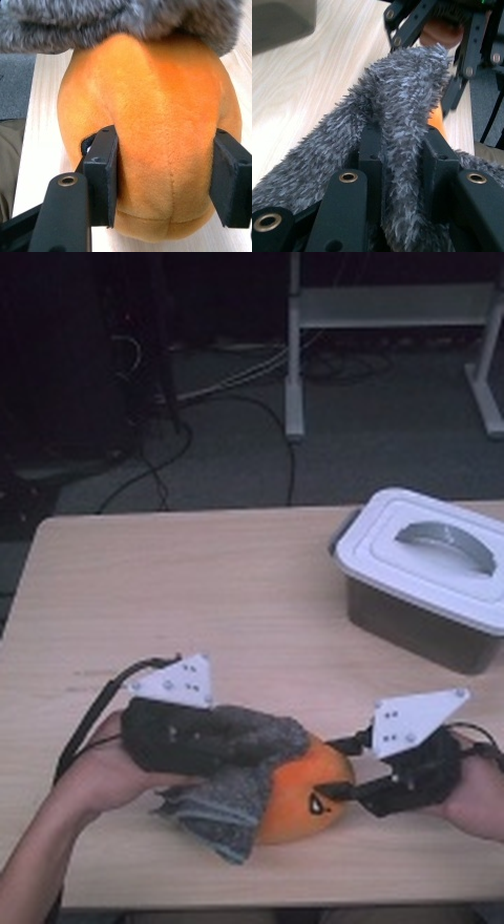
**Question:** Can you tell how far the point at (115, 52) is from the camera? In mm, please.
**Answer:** 91

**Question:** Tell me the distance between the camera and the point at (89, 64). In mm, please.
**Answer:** 98

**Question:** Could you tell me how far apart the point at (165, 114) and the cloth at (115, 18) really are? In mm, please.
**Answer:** 45

